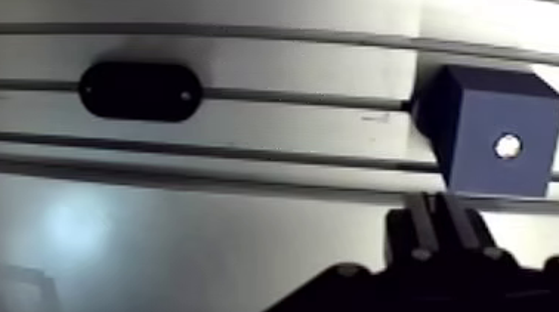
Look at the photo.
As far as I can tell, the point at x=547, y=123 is 35 cm from the camera.
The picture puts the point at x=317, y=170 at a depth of 46 cm.
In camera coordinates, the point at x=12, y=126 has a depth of 48 cm.
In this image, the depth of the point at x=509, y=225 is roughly 45 cm.
